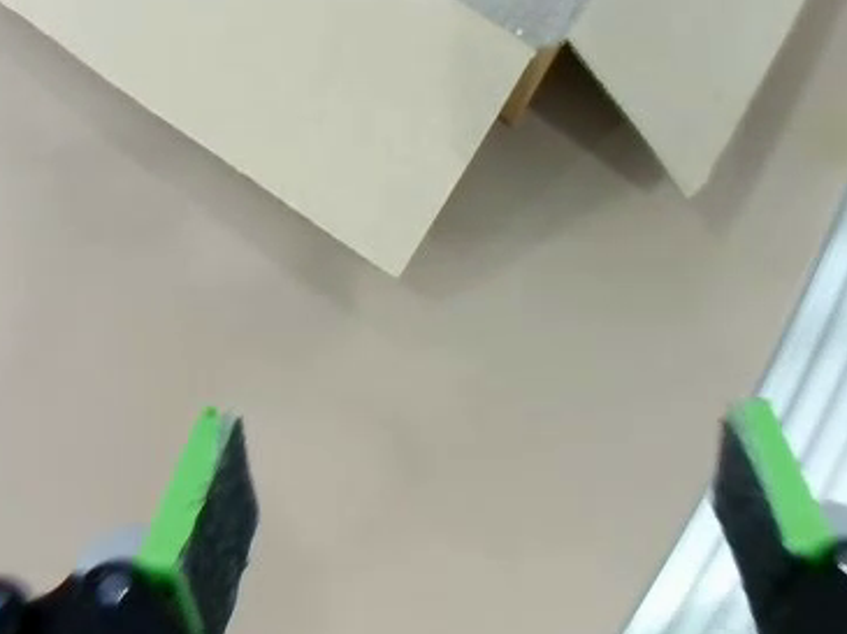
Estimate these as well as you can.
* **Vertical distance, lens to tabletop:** 43.4 cm
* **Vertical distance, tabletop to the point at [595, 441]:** 0.0 cm
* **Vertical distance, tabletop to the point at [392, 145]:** 6.2 cm
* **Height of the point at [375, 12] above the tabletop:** 8.9 cm
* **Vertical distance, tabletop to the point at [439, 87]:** 8.1 cm
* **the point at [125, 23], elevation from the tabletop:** 4.6 cm
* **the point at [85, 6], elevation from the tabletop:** 4.2 cm
